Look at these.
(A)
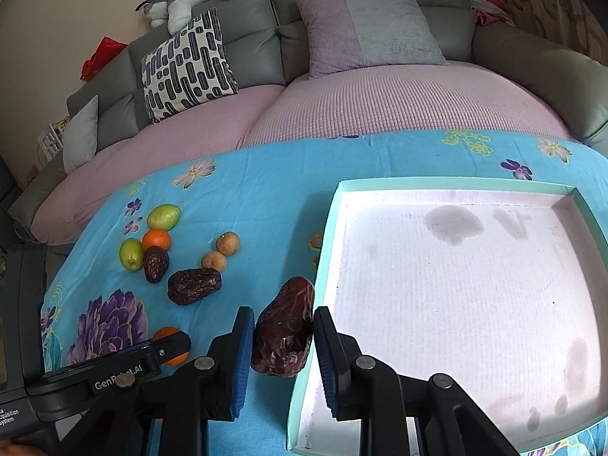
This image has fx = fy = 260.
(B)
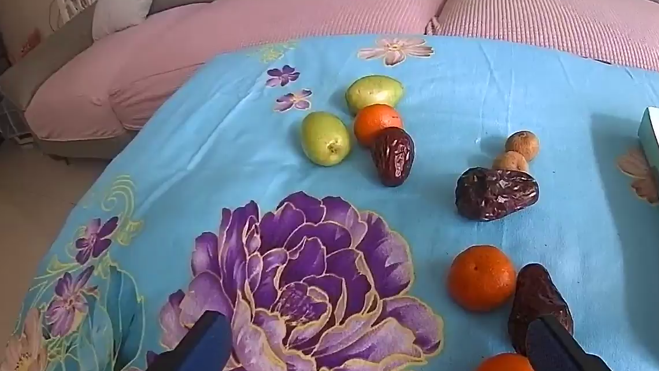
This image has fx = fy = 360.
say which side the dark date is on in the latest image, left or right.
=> Right
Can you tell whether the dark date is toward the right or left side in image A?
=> Left
